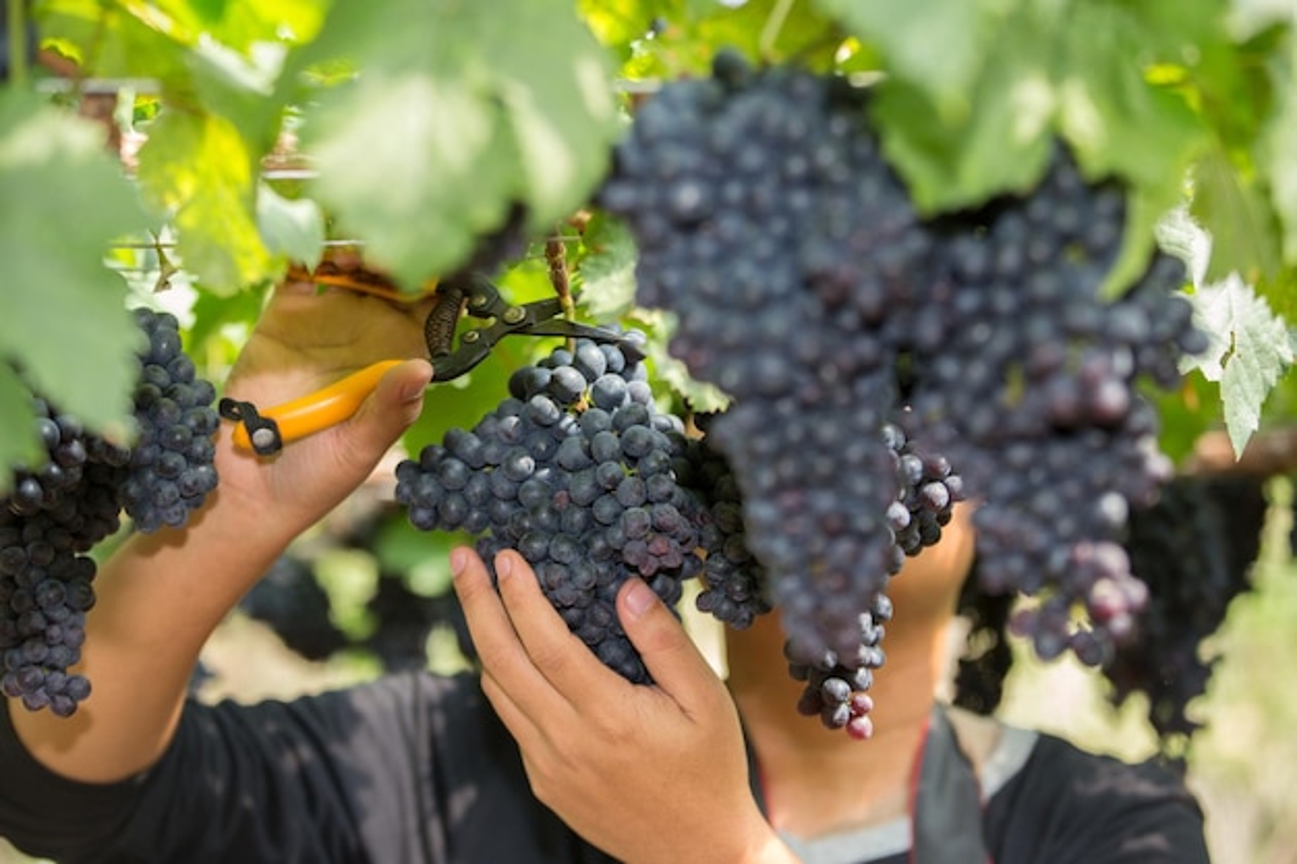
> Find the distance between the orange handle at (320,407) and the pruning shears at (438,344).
8 centimetres
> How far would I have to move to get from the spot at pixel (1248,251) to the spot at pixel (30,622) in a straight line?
56 centimetres
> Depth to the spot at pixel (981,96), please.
70 centimetres
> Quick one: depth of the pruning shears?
107 centimetres
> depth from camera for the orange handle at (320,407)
111 centimetres
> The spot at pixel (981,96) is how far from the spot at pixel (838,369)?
10 centimetres
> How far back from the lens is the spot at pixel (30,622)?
101 centimetres
